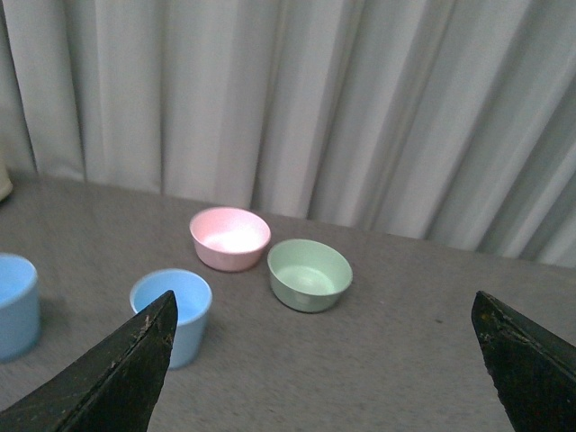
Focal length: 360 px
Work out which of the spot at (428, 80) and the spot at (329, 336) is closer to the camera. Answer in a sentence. Measured from the camera, the closer of the spot at (428, 80) and the spot at (329, 336) is the spot at (329, 336).
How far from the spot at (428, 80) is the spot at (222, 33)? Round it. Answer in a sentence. The distance from the spot at (222, 33) to the spot at (428, 80) is 35 cm.
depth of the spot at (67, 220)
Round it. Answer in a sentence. In this image, the depth of the spot at (67, 220) is roughly 56 cm.
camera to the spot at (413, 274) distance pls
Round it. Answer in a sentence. The distance between the camera and the spot at (413, 274) comes out to 61 cm.
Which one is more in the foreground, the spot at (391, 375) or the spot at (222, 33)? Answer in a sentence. Looking at the spot at (391, 375) and the spot at (222, 33), what sits nearer the lens is the spot at (391, 375).
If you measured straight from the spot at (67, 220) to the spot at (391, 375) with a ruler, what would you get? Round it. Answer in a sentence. Measured in 3D, the distance from the spot at (67, 220) to the spot at (391, 375) is 52 cm.
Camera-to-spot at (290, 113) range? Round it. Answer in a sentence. The depth of the spot at (290, 113) is 61 cm.
